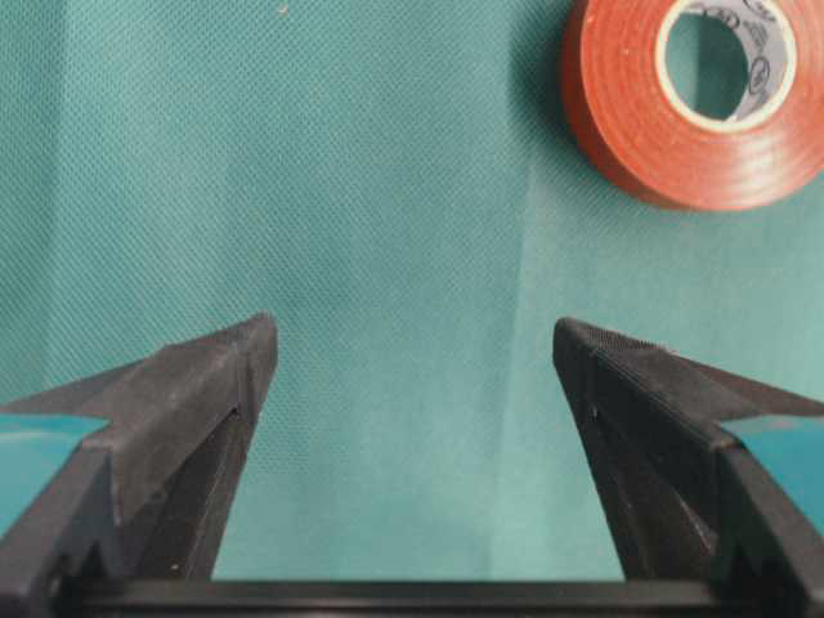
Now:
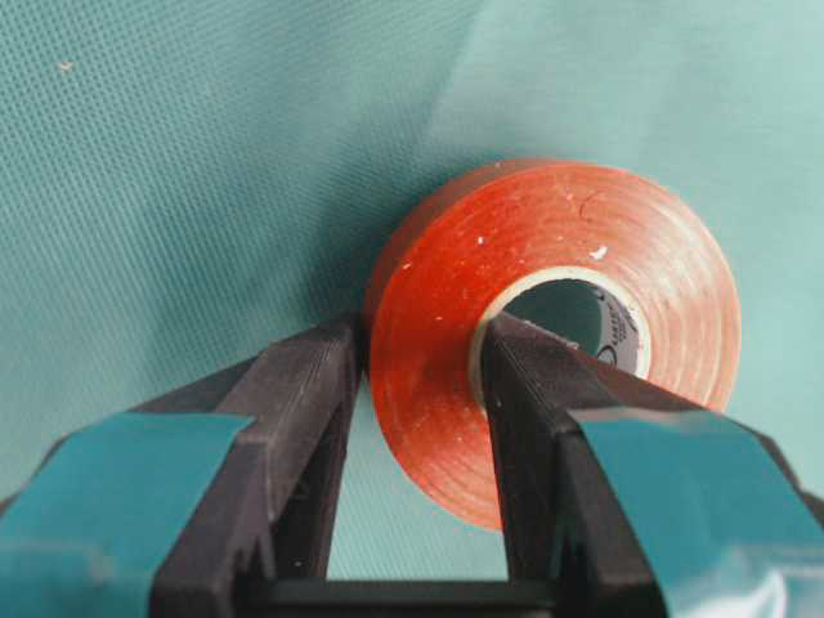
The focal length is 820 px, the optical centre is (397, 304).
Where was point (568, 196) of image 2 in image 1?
out of view
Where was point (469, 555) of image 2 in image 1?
[710, 295]
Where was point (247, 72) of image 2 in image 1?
out of view
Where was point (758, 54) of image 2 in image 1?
out of view
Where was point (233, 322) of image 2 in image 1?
[460, 138]
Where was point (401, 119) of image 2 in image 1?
out of view
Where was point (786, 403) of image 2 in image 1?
out of view
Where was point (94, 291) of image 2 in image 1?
[354, 140]
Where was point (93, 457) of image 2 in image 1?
moved
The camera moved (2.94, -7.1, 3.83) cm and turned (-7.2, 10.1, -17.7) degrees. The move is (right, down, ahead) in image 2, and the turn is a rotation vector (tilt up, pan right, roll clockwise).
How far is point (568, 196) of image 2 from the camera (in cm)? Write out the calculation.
In image 1: out of view, so can't triangulate
Estimated depth ≈ 13.9 cm
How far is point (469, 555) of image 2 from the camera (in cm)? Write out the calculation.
In image 1: (710, 295)
Lens distortion: small
Corrected for the turn = (710, 295) rotated by (7.2, -10.1, 17.7) degrees = (560, 266)
Parallax in y = 266 - 555 = -289 px
Pixels from centre = 266 - 304 = -38 px
Depth = (focal length * move down - pixels from centre * move ahead) / parallax = (820 * (-7.1) - (-38) * 3.83) / (-289) = (-5822 - (-145.54)) / (-289) = -5676.46 / (-289) = 19.6 cm
